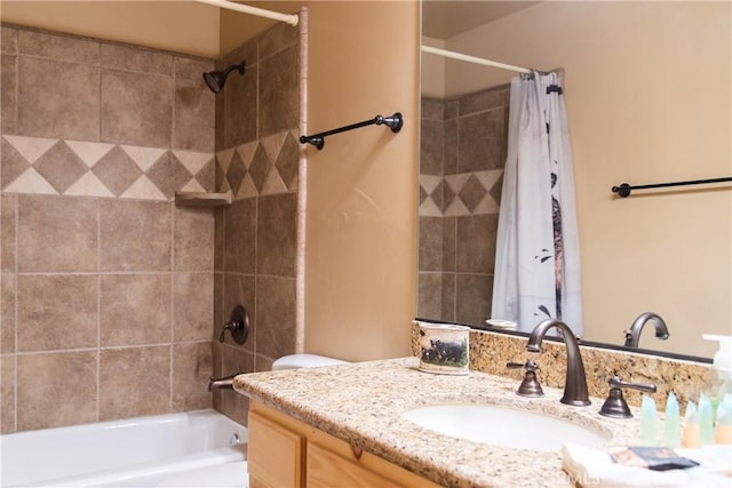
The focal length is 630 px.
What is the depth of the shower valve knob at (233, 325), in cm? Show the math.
Endpoints: (238, 304), (238, 345)
Real size ≈ 17.3 cm
Size in pixels = 345 - 304 = 41 px
Depth = focal length * real size / size in pixels = 630 * 17.3 / 41 = 265.8 cm
